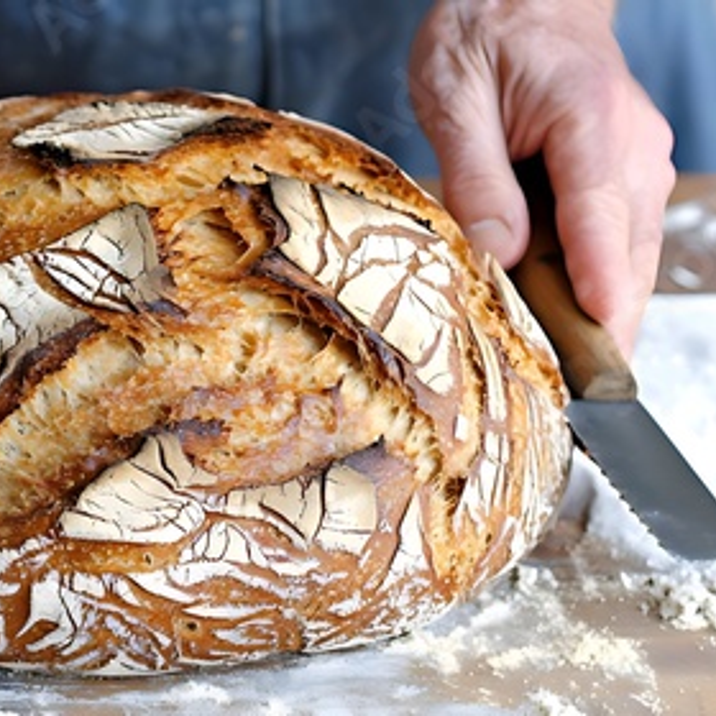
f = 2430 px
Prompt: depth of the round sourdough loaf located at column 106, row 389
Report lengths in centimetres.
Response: Roughly 73.7 cm.

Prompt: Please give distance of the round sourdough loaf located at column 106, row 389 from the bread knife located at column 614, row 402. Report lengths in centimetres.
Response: I'd say 18.8 cm.

